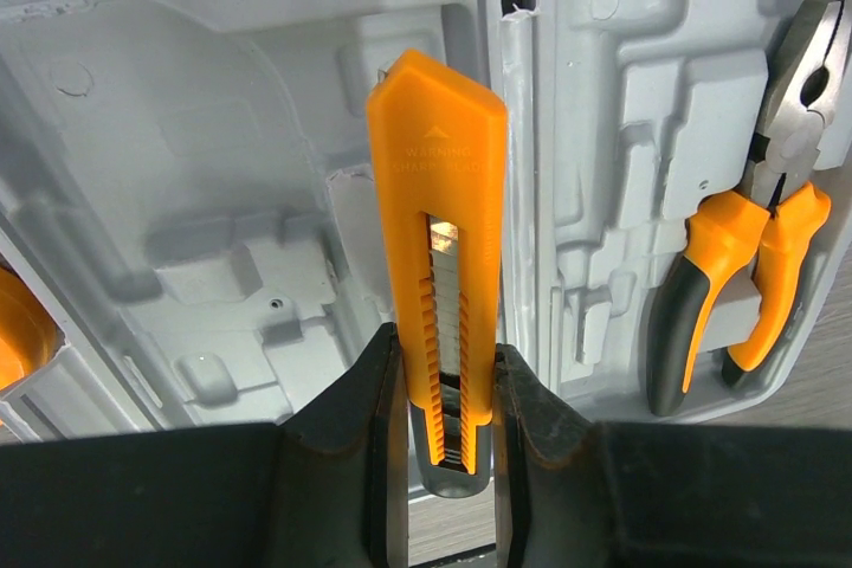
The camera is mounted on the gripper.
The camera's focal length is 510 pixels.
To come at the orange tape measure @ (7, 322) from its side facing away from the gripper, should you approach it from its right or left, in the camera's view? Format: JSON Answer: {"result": "left"}
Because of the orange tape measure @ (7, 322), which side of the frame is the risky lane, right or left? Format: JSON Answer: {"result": "left"}
